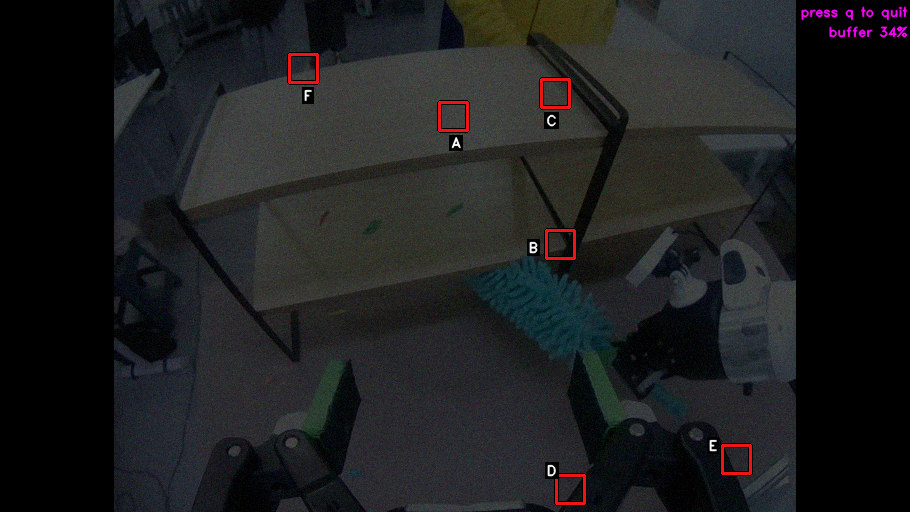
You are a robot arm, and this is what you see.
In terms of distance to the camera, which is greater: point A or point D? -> Point D
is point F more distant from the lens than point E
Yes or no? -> Yes
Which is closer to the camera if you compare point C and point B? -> Point C
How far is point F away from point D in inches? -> 134.6 inches
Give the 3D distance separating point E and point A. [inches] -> 25.8 inches
